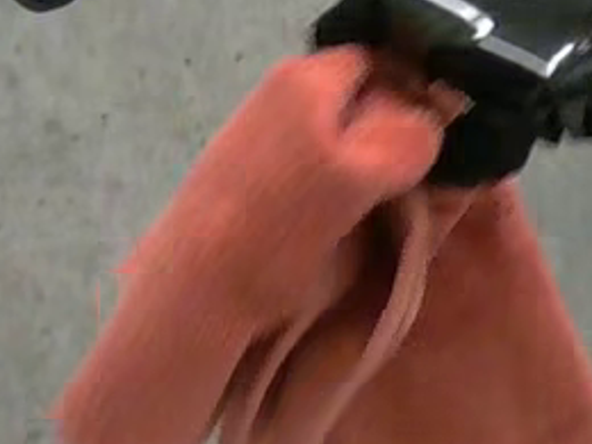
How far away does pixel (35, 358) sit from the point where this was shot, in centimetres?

Its depth is about 72.1 cm.

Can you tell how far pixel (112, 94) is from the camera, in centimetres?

Looks like 77.7 cm.

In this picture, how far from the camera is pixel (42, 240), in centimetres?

Estimated at 73.2 cm.

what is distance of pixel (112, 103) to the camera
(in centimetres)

Roughly 77.6 cm.

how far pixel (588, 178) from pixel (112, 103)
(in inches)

About 26.5 in, straight-line.

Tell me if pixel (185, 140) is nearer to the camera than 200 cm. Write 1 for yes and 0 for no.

1

